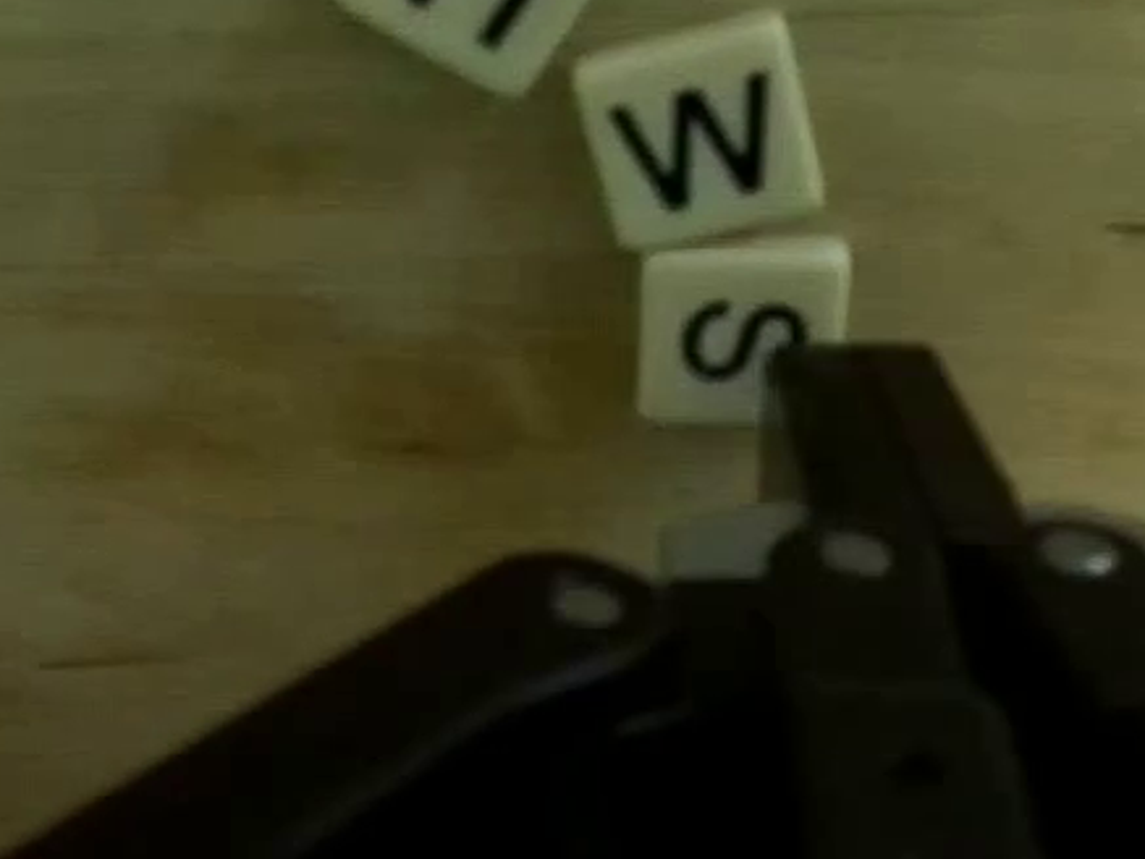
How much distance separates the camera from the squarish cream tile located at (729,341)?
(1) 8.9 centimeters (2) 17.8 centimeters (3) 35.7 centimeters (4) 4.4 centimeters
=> (2) 17.8 centimeters
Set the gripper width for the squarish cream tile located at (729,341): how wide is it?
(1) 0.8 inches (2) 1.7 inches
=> (1) 0.8 inches
